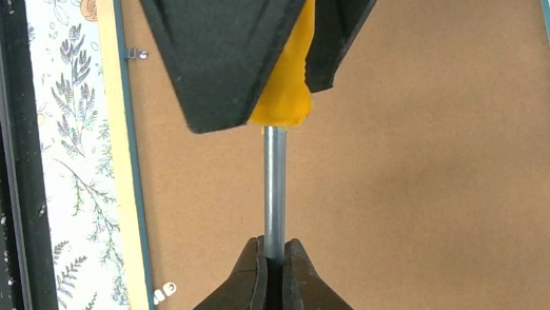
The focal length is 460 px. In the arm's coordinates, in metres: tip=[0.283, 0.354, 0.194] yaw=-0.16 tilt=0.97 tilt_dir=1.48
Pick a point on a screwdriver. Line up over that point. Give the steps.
Screwdriver: at (275, 188)
Spot straight below the gripper: (307, 241)
Error right in the image ≈ 0.004 m
Error up in the image ≈ 0.017 m
Image right, in the arm's axes = (cos(yaw), sin(yaw)) = (cos(-0.16), sin(-0.16)) = (0.987, -0.159)
Image up, in the arm's axes = (-sin(yaw), cos(yaw)) = (0.159, 0.987)
Move = error right * image right + error up * image up = 0.004 * (0.987, -0.159) + 0.017 * (0.159, 0.987) = (0.007, 0.016) m
New position = tip + move = (0.283, 0.354) + (0.007, 0.016) = (0.290, 0.370) m
Distance to move = sqrt(0.007^2 + 0.016^2) = 0.017 m
Lined up to begin with (within 0.02 m)? 0.017 < 0.02, so yes
